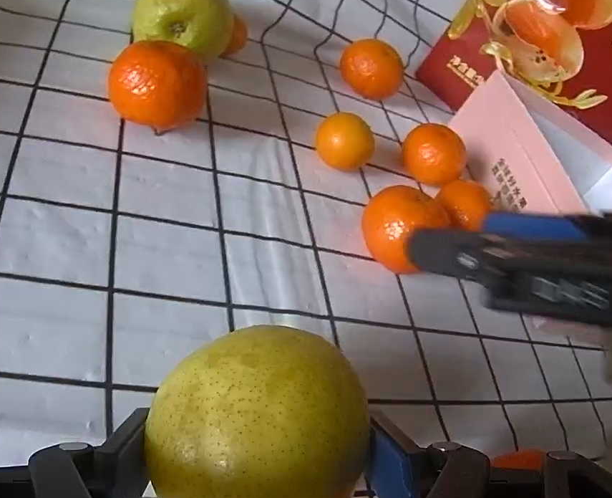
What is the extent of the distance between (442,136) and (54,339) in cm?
25.5

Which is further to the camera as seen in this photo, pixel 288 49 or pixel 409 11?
pixel 409 11

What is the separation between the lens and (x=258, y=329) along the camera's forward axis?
12.9 cm

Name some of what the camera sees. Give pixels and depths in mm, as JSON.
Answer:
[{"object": "yellow pear", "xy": [255, 444], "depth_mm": 106}]

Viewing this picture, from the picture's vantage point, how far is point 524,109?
0.352 m

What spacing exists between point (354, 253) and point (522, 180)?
0.152 meters

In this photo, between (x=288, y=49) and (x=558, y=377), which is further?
(x=288, y=49)

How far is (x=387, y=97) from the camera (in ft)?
1.260

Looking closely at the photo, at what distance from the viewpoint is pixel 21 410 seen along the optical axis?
5.61 inches

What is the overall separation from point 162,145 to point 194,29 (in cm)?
6.8

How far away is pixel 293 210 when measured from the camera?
0.264 metres

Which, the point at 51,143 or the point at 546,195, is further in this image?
the point at 546,195

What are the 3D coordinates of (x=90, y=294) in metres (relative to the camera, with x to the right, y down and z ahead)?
(-0.077, 0.016, 0.181)

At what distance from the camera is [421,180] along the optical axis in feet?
1.094

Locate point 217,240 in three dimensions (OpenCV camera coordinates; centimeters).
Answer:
(-3.8, -0.4, 22.8)

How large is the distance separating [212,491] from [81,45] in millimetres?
264

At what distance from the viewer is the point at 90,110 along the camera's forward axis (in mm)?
243

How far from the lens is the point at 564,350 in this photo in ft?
1.019
